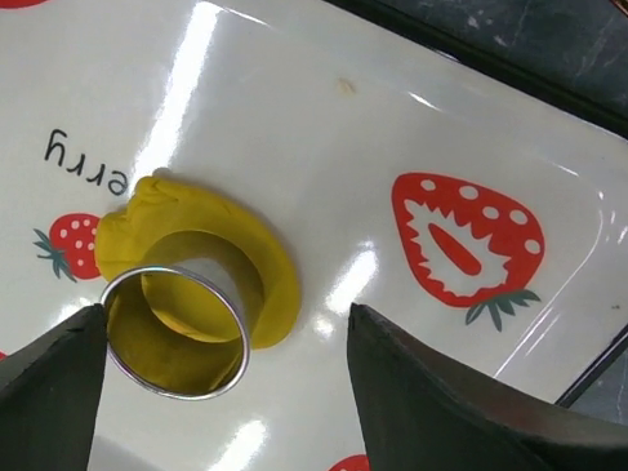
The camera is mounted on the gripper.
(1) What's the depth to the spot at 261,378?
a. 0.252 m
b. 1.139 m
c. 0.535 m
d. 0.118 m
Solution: a
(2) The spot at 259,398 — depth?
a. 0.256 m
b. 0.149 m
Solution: a
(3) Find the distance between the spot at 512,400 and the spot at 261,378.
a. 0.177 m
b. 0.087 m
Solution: a
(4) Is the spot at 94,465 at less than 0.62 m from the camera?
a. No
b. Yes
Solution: b
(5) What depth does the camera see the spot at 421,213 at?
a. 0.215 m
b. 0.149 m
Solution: a
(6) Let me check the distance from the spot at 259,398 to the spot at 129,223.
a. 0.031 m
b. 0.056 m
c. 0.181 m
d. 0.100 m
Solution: d
